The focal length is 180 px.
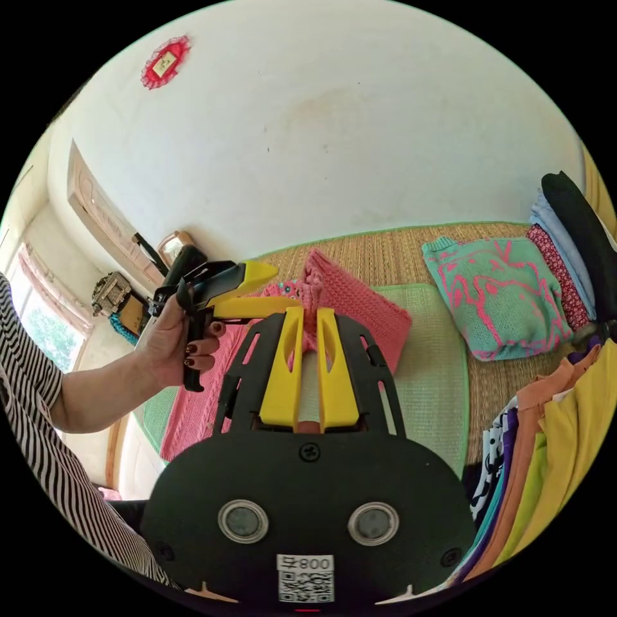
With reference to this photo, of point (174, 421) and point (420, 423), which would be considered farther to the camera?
point (174, 421)

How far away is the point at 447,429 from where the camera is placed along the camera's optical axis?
221mm

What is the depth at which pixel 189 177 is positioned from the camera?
0.483 m

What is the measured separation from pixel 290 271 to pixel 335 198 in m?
0.286

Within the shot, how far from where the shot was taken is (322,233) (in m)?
0.629

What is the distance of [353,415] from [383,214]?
2.022 feet

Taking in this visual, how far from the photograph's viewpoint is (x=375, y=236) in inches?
21.86

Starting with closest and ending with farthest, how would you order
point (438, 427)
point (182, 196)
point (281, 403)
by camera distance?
point (281, 403), point (438, 427), point (182, 196)

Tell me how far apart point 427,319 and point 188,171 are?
913 mm

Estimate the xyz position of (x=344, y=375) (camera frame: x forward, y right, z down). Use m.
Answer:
(0.076, 0.014, 0.026)

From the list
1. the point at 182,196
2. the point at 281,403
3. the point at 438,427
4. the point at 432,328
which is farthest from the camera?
the point at 182,196

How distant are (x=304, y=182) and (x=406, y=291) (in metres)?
0.439

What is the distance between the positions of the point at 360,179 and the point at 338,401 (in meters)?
0.579

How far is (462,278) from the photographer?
0.938 feet

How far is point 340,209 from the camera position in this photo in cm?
53.3

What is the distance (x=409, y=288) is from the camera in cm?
40.5

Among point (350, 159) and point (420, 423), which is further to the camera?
point (350, 159)

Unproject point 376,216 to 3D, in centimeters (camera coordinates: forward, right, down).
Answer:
(52.6, 21.2, -31.9)

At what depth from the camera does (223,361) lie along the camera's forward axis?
19.07 inches

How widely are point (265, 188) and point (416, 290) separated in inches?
21.91

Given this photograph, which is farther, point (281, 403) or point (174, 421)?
point (174, 421)

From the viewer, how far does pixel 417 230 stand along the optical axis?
0.499m

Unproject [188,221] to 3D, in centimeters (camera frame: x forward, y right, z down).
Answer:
(66.8, -57.6, -43.2)
